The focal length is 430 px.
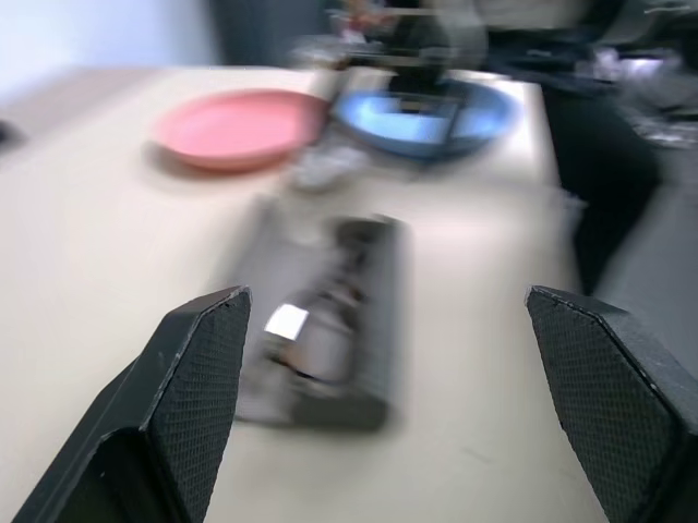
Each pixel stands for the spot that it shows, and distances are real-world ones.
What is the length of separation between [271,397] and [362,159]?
0.267 metres

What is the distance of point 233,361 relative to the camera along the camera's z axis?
0.090 m

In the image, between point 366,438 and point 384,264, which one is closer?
point 366,438

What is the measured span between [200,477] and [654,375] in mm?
72

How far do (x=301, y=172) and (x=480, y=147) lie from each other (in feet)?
0.607

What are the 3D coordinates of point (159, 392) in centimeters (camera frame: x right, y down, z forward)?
(-2.7, 1.8, 6.0)

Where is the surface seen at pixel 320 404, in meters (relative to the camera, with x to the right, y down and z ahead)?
(-0.015, 0.071, 0.216)

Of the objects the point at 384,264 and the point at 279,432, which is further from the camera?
the point at 384,264

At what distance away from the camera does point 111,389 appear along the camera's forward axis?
2.47 inches

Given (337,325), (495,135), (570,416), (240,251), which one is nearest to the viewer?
(570,416)

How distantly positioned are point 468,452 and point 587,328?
14.9cm

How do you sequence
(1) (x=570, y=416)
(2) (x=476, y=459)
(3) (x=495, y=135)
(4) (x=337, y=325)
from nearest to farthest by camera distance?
(1) (x=570, y=416), (2) (x=476, y=459), (4) (x=337, y=325), (3) (x=495, y=135)

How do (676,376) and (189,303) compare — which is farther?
(189,303)

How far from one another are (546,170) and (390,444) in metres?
0.356

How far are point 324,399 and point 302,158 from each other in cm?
26.3

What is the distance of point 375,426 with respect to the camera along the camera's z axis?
217 millimetres

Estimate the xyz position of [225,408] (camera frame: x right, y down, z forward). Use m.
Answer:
(-0.024, 0.028, 0.082)

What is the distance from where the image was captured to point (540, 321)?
3.85 inches

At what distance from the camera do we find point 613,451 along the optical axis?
68mm

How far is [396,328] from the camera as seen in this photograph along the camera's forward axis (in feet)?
0.828

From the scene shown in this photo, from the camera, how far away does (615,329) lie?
72 mm

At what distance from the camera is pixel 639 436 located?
0.063 meters

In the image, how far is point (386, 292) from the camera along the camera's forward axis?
0.262 metres
